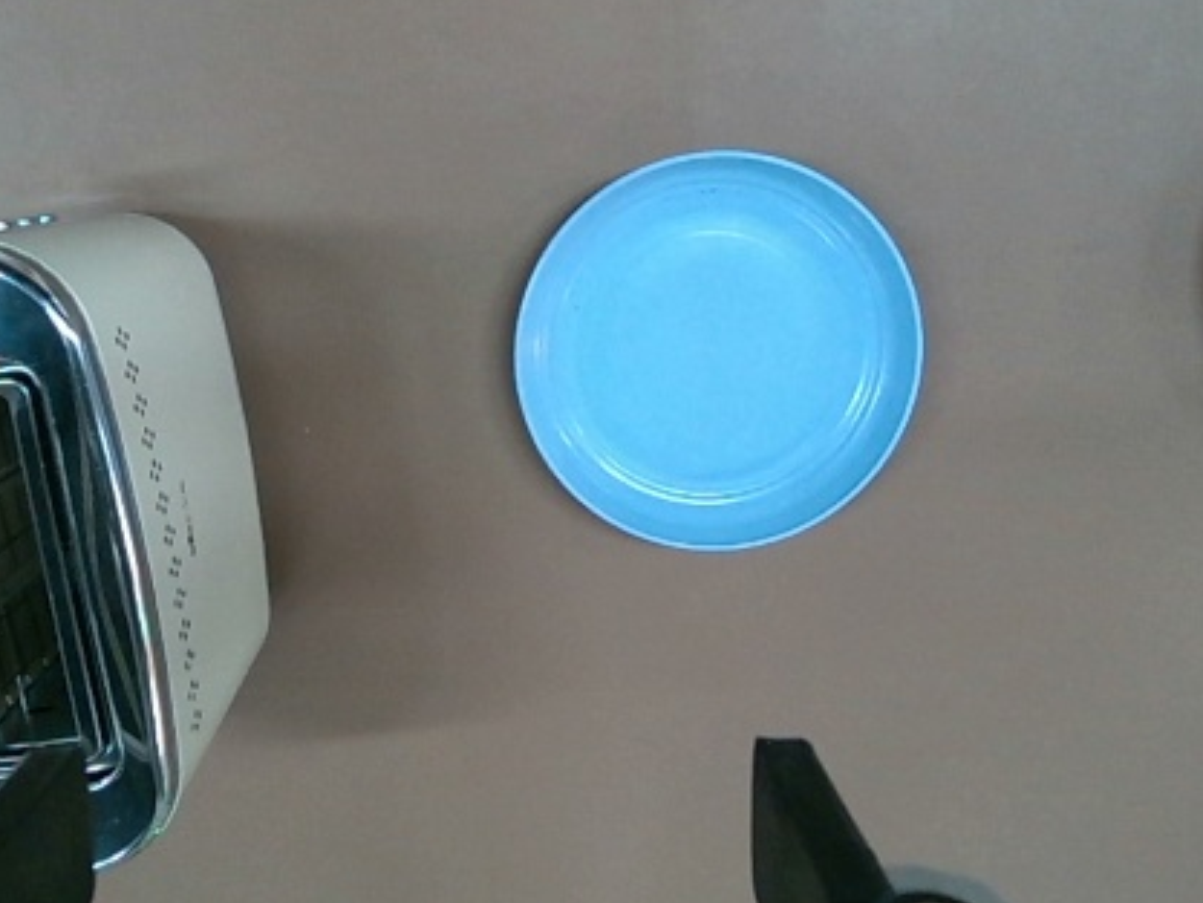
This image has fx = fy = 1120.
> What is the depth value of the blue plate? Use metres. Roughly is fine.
0.56
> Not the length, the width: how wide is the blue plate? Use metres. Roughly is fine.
0.20
